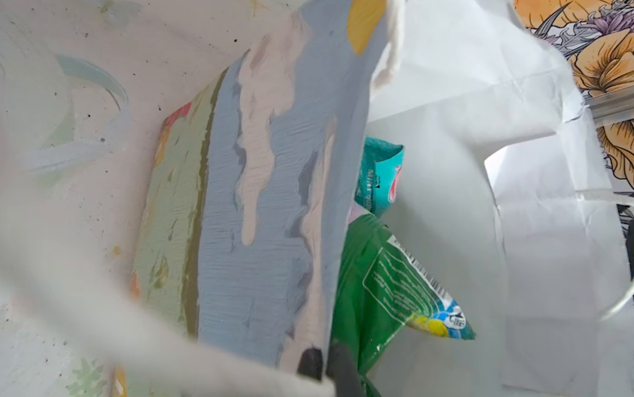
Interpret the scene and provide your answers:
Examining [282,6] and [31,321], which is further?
[282,6]

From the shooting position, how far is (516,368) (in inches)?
8.37

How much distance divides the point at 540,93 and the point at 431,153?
71 mm

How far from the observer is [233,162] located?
17.1cm

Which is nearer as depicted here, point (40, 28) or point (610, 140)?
point (40, 28)

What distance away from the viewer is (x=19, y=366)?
256 millimetres

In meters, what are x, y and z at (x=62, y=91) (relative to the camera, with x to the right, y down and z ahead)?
(-0.187, -0.075, 0.284)

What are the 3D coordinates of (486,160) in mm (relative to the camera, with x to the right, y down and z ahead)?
(101, -22, 227)

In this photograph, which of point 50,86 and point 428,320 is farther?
point 50,86

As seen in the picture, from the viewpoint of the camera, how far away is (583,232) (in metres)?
0.20

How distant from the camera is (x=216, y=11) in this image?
1.213 feet

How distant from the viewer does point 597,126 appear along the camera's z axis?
693mm

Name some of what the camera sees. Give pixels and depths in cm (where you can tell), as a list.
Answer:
- bagged green packet (385,290): 16.2 cm
- teal packet (376,177): 22.0 cm
- white cord handle (147,332)

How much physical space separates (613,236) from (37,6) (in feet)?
1.31

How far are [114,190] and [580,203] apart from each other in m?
0.31

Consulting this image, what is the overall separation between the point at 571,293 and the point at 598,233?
0.105ft

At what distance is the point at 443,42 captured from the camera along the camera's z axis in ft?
0.60

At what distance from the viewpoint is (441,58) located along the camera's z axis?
0.634ft
